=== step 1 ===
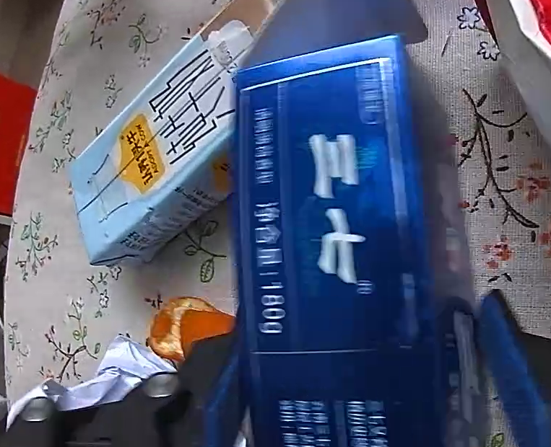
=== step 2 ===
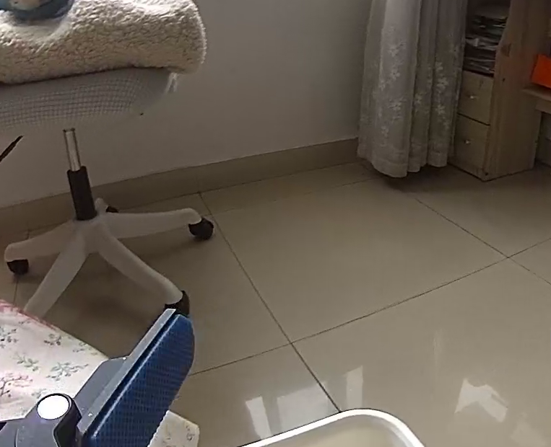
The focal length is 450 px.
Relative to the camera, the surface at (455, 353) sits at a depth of 76 cm.
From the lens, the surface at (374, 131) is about 137 cm away.
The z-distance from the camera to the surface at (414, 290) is 94 cm.
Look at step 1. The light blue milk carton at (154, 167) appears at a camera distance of 16 cm.
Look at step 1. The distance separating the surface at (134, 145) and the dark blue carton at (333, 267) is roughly 11 cm.
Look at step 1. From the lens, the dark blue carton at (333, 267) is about 9 cm away.
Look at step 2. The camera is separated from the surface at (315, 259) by 108 cm.
